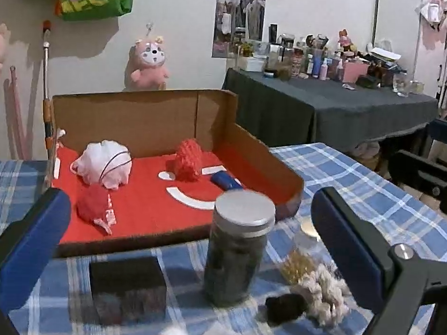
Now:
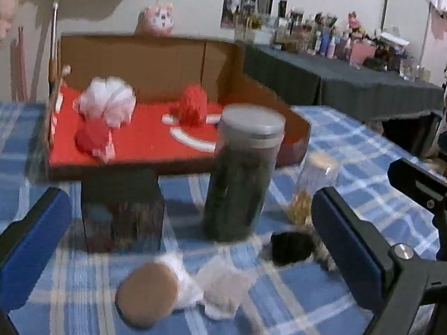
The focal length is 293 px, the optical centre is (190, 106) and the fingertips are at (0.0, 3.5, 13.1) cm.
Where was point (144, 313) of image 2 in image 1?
out of view
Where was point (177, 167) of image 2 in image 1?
[176, 237]
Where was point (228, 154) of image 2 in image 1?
[223, 241]
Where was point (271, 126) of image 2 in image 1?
[262, 220]
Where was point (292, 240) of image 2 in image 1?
[285, 304]
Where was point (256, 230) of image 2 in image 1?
[253, 292]
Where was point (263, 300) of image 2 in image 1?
out of view
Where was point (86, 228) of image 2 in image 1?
[97, 306]
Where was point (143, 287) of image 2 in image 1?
out of view
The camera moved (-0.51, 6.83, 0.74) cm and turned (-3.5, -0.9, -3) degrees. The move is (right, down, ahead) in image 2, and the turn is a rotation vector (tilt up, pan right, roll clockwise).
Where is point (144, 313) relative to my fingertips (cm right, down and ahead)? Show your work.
In image 1: out of view, so can't triangulate
Depth by eye ≈ 16.5 cm
Right of the camera ≈ -3.2 cm
Down from the camera ≈ 14.5 cm
From the fingertips = (right, down, depth) - fingertips = (-3.2, 14.5, 16.5) - (0.0, 3.5, 13.1) = (-3.2, 11.0, 3.4) cm
Between the fingers? no
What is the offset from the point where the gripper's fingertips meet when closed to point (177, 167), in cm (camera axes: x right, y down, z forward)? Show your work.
In image 1: (176, 237)
Lens distortion: too large to triangulate
Depth by eye ≈ 33.9 cm
Right of the camera = (x - centre x) * depth / focal length = (177 - 190) * 33.9 / 293 = -1.5 cm
Down from the camera = (y - centre y) * depth / focal length = (167 - 106) * 33.9 / 293 = 7.1 cm
From the fingertips = (right, down, depth) - fingertips = (-1.5, 7.1, 33.9) - (0.0, 3.5, 13.1) = (-1.5, 3.6, 20.8) cm
Between the fingers? no
